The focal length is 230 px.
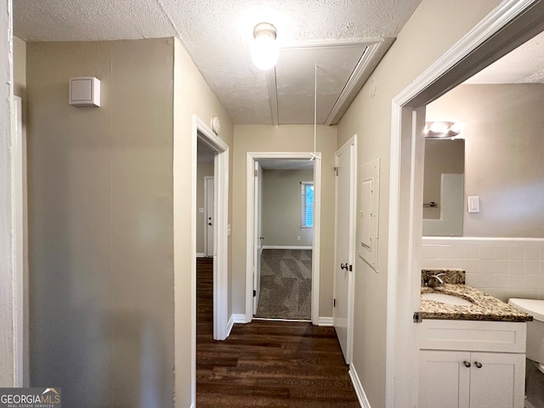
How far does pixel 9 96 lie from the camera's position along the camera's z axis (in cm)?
38

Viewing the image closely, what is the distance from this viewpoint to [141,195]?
125 centimetres

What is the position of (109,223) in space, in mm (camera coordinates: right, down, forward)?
(-907, 107, 1263)

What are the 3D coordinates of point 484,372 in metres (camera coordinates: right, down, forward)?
(1.19, 0.94, 1.27)

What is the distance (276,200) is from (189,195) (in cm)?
499

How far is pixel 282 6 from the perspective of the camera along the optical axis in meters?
1.03

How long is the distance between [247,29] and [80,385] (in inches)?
84.5

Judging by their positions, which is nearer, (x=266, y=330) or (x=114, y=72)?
(x=114, y=72)

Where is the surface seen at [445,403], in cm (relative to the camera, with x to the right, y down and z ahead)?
(98, 113, 128)

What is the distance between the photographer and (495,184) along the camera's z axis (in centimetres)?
175

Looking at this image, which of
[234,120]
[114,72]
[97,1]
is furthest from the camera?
[234,120]

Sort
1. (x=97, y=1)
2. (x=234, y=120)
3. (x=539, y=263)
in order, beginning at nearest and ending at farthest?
(x=97, y=1), (x=539, y=263), (x=234, y=120)

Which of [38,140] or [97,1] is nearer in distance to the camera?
[97,1]

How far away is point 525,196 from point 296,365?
7.48 ft

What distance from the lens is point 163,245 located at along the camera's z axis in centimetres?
124

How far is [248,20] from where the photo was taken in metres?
1.11

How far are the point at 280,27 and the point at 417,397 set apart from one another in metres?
2.05

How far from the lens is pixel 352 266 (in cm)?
199

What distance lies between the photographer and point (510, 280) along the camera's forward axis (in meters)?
1.68

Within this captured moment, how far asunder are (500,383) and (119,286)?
2.19m

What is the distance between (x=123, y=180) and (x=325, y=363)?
2.20m

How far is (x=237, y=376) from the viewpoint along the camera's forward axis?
74.9 inches
